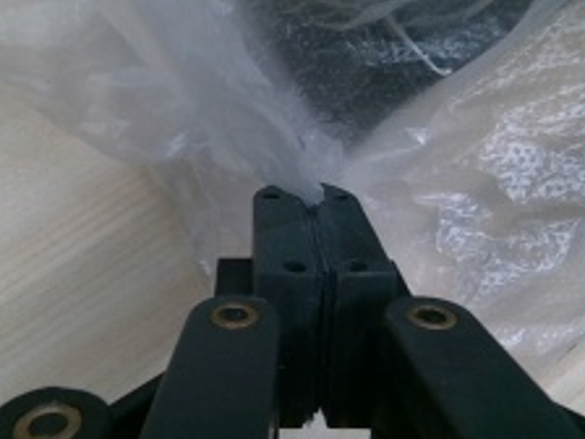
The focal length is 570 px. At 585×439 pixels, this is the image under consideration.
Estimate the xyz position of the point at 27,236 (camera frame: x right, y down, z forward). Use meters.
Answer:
(-0.061, 0.004, 0.126)

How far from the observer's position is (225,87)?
12.6 centimetres

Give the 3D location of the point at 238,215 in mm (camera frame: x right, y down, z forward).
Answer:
(-12, -1, 125)

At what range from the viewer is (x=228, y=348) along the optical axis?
0.068m

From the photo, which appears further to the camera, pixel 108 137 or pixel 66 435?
pixel 108 137

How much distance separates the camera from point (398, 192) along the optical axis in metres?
0.141

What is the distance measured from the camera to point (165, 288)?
13.1cm

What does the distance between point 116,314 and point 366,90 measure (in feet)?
0.265

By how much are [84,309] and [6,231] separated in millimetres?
25

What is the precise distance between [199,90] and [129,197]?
30mm

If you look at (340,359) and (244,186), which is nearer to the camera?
(340,359)

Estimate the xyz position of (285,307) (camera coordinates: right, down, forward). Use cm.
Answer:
(-0.1, 1.3, 8.3)

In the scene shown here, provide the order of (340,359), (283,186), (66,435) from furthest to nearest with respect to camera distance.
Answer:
(283,186) > (340,359) > (66,435)

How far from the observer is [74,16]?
4.92 inches

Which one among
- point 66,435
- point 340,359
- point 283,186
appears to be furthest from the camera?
point 283,186

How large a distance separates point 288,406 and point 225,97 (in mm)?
69

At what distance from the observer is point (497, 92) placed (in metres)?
0.153

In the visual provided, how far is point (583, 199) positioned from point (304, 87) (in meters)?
0.078

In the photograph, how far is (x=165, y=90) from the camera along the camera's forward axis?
125 millimetres

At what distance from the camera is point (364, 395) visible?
0.085 metres

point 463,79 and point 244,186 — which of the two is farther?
point 463,79

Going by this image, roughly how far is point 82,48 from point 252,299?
0.078 meters

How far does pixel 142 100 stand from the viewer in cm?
12.4
